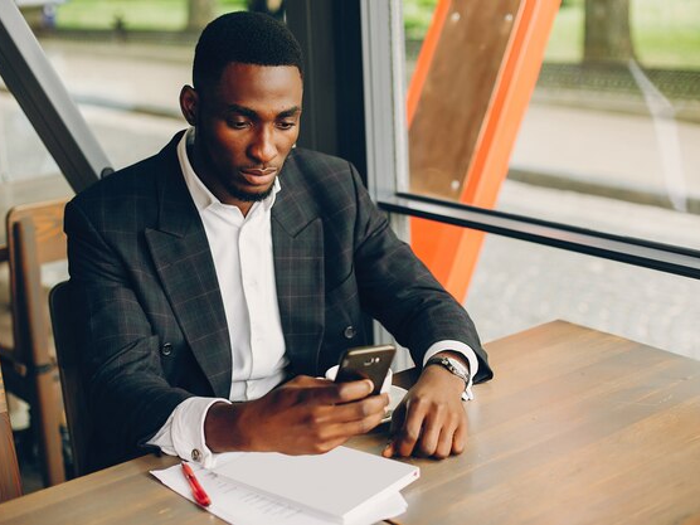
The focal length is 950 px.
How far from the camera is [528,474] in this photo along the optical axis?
1.37 metres

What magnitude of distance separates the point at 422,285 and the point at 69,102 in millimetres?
1403

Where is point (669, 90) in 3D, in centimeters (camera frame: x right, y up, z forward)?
(78, 42, 235)

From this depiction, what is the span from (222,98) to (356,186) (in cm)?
42

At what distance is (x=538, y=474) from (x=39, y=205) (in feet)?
6.08

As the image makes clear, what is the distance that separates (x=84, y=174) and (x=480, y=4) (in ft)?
4.22

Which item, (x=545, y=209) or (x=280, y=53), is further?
(x=545, y=209)

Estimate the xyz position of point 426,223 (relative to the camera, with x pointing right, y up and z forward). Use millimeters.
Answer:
(230, 118, 2884)

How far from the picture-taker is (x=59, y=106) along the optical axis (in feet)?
9.27

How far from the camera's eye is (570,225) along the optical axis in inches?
94.0

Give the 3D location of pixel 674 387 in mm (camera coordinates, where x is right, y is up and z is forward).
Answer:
(564, -217, 1665)

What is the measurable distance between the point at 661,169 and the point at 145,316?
55.1 inches

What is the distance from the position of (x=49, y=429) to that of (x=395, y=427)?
1535mm

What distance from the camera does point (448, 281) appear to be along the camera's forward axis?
287 centimetres

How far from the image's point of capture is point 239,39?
1.76m

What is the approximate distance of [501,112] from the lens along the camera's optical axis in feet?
8.91

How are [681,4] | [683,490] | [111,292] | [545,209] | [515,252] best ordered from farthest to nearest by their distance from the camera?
[515,252] > [545,209] > [681,4] > [111,292] > [683,490]

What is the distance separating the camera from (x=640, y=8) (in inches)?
92.6

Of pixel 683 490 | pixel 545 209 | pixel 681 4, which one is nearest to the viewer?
pixel 683 490

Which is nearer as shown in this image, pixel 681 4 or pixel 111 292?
pixel 111 292

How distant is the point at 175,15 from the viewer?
139 inches

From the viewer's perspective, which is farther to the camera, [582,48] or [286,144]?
[582,48]

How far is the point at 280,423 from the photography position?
52.5 inches
